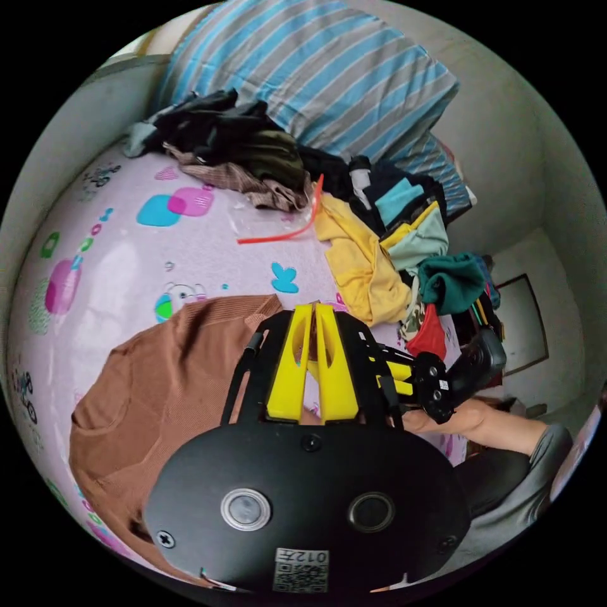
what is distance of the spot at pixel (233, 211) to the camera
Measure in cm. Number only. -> 45.4
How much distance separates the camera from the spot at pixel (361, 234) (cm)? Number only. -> 58.2
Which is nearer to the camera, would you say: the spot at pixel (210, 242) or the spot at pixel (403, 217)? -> spot at pixel (210, 242)
